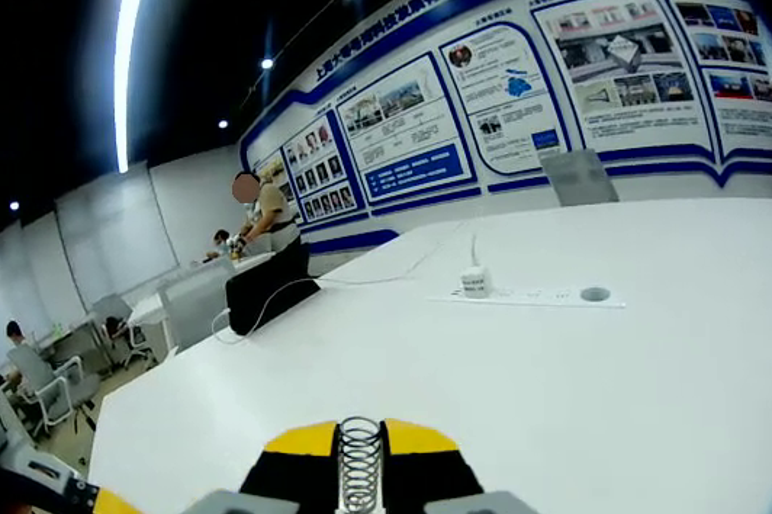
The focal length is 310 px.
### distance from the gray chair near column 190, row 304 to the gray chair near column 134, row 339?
2.169 metres

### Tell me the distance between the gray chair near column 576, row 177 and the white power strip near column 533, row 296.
1.067 metres

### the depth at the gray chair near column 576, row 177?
1.027 metres

